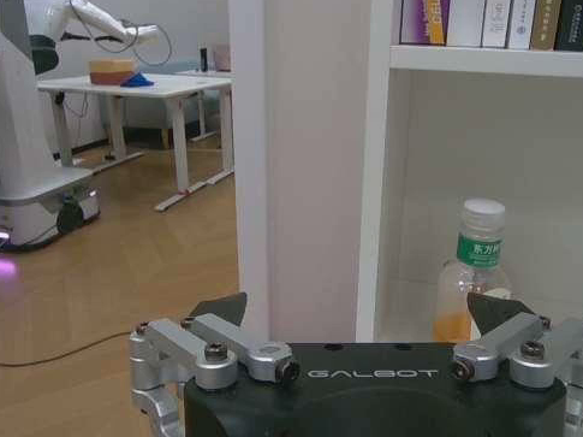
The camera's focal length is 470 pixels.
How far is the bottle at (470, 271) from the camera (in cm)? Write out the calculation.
Physical size ≈ 5.8 cm
Opposite edges: (443, 268), (504, 275)
Apparent size = √((504 - 443)² + (275 - 268)²) = 61 px
Depth = focal length · physical size / apparent size = 470 · 5.8 / 61 = 44.7 cm
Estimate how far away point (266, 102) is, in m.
0.69
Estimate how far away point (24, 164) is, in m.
2.26
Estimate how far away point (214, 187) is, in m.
3.35
